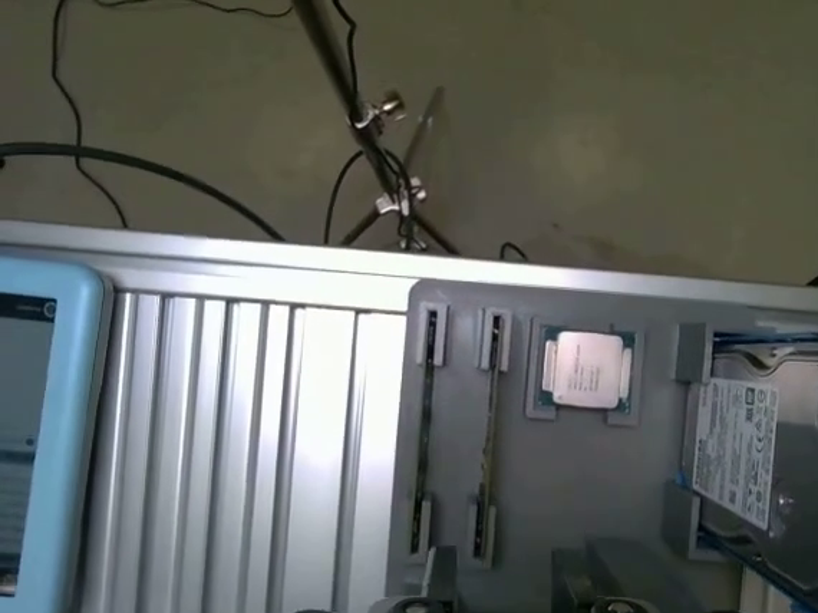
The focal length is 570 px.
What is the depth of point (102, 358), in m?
0.327
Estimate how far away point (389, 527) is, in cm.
34.2
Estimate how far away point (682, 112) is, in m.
1.211
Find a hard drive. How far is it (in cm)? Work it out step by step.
Location: (792, 467)
Edges: (798, 600), (802, 342)
Size in the image = √((802 − 798)² + (600 − 342)²) = 258 px
Actual size ≈ 9.9 cm
Distance from the camera = focal length × actual size / size in the image = 570 × 9.9 / 258 = 21.9 cm
